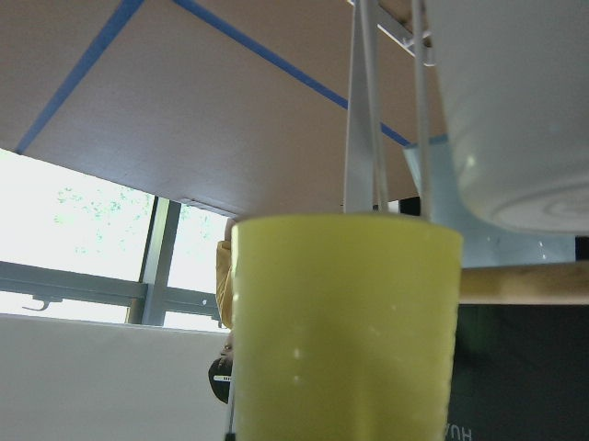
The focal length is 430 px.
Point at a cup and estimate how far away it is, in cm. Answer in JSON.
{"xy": [346, 298], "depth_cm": 8.7}
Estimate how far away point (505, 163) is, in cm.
7.9
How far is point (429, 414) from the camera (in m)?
0.10
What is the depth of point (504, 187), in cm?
8.2
